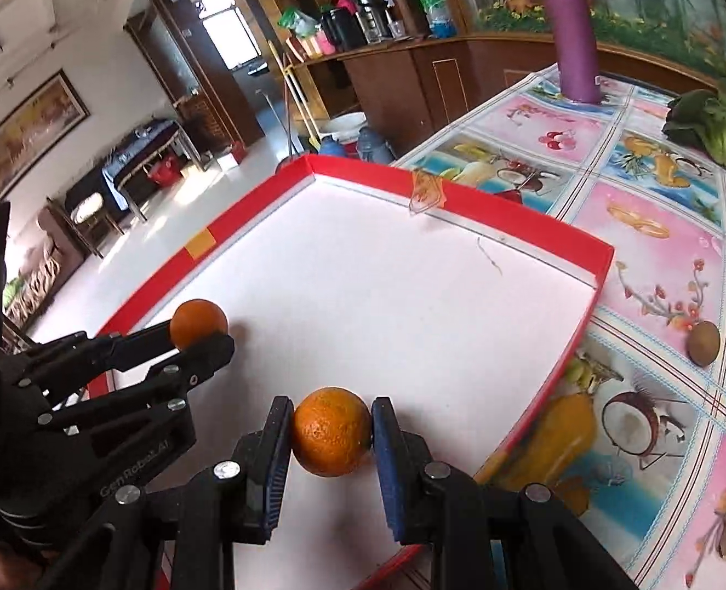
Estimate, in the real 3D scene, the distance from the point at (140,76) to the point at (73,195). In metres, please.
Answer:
It comes to 1.874 metres.
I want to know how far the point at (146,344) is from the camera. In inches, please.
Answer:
Maybe 6.1 inches.
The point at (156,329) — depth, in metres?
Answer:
About 0.162 metres from the camera.
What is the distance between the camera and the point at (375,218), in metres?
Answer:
It's roughly 0.232 metres from the lens.
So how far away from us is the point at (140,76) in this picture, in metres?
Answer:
3.153 metres from the camera.
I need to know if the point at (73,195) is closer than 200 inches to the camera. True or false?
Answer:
true
